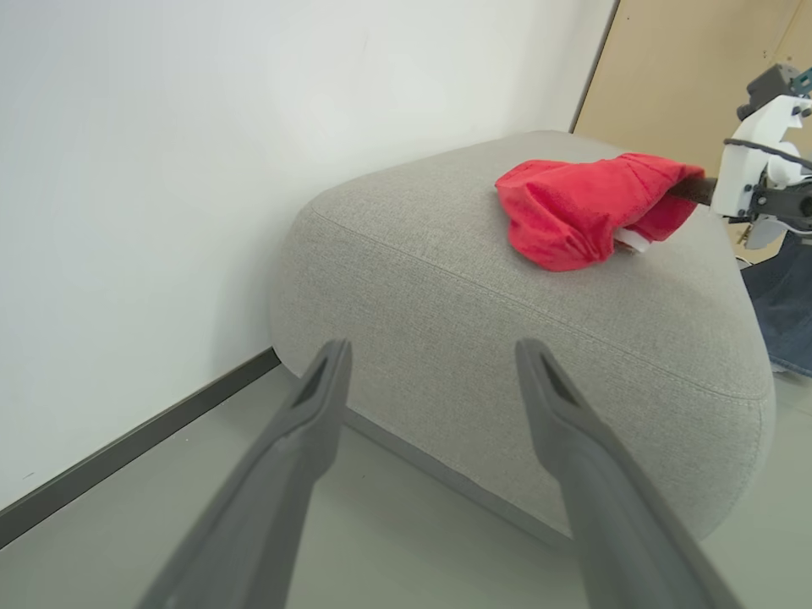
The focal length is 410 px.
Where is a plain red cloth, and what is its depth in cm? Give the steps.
Pixel: (578, 212)
Edges: (603, 159), (610, 254)
Apparent span = sqrt((610 - 603)**2 + (254 - 159)**2) = 95 px
True span ~ 9.0 cm
Depth = focal length * true span / apparent span = 410 * 9.0 / 95 = 38.8 cm
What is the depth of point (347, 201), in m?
0.456
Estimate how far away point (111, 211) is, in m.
0.370
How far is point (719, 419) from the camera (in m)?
0.337
